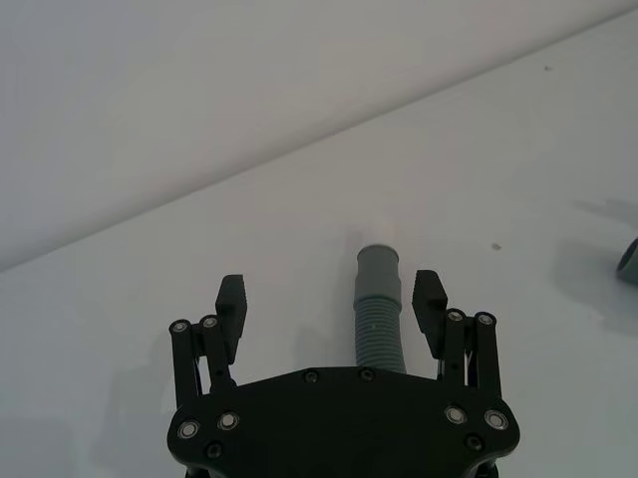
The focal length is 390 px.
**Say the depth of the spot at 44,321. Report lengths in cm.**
20.5 centimetres.

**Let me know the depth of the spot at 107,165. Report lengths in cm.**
24.6 centimetres.

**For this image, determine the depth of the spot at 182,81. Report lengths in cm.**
24.1 centimetres.

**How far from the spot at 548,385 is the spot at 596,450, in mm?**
33 millimetres.

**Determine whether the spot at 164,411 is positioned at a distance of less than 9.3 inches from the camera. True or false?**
True.

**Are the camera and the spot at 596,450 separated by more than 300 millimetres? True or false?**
False.

